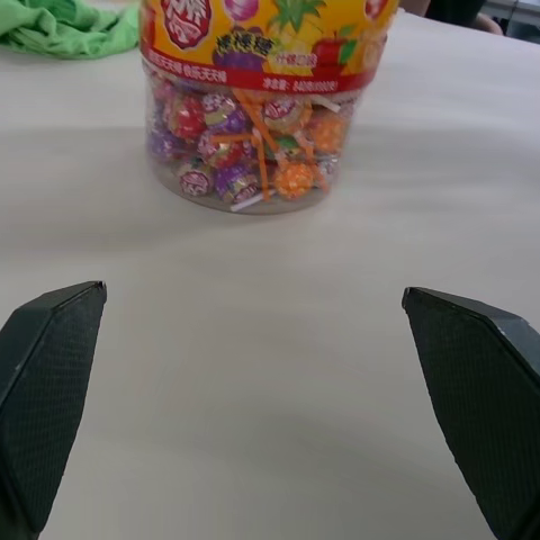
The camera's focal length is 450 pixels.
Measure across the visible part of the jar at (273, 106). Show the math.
Physical size ≈ 11.8 cm
Opposite edges: (146, 106), (356, 106)
Size in pixels = 356 − 146 = 210 px
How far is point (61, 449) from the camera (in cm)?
7.4
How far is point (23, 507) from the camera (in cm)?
6.3
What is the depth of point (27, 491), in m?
0.063
